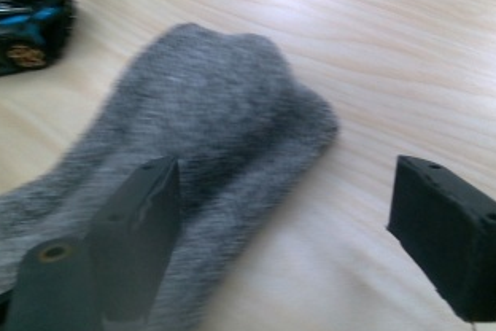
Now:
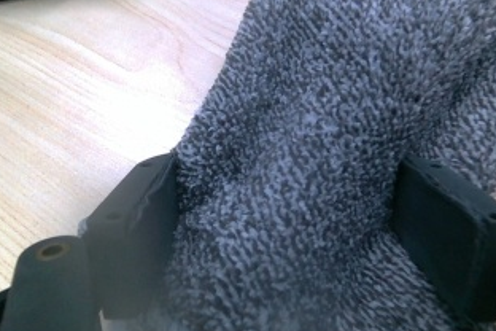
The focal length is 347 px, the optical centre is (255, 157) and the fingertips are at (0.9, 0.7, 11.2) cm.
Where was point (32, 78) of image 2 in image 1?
out of view
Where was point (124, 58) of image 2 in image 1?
[70, 131]
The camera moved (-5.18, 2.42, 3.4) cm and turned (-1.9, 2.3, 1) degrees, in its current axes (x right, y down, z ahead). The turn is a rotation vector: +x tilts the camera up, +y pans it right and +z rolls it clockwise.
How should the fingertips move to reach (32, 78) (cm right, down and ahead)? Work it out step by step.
In image 1: out of view, so can't triangulate
Depth by eye ≈ 14.6 cm
Right of the camera = (x − centre x) × depth / focal length = (32 − 255) × 14.6 / 347 = -9.4 cm
Down from the camera = (y − centre y) × depth / focal length = (78 − 157) × 14.6 / 347 = -3.3 cm
From the fingertips = (right, down, depth) − fingertips = (-9.4, -3.3, 14.6) − (0.9, 0.7, 11.2) = (-10.3, -4.0, 3.4) cm
Between the fingers? no
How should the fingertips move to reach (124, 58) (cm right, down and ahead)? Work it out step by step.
In image 1: (70, 131)
Lens distortion: small
Without the rotation = (70, 131) rotated by (1.9, -2.3, -1) degrees = (51, 122)
Shift in x = 51 − 124 = -73 px
Pixels from centre = 51 − 255 = -204 px
Depth = (focal length × move right − pixels from centre × move ahead) / shift = (347 × (-5.18) − (-204) × 3.4) / (-73) = (-1797.46 − (-693.6)) / (-73) = -1103.86 / (-73) = 15.1 cm
Right of the camera = (x − centre x) × depth / focal length = (124 − 255) × 15.1 / 347 = -5.7 cm
Down from the camera = (y − centre y) × depth / focal length = (58 − 157) × 15.1 / 347 = -4.3 cm
From the fingertips = (right, down, depth) − fingertips = (-5.7, -4.3, 15.1) − (0.9, 0.7, 11.2) = (-6.6, -5.0, 3.9) cm
Between the fingers? no
